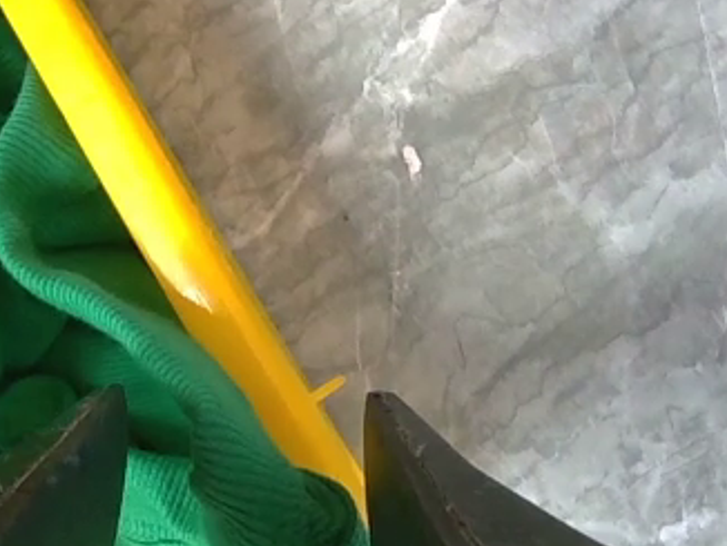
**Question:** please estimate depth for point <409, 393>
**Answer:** 22.1 centimetres

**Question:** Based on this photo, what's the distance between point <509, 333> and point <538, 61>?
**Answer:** 6.5 centimetres

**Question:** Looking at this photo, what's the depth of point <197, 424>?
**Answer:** 14.5 centimetres

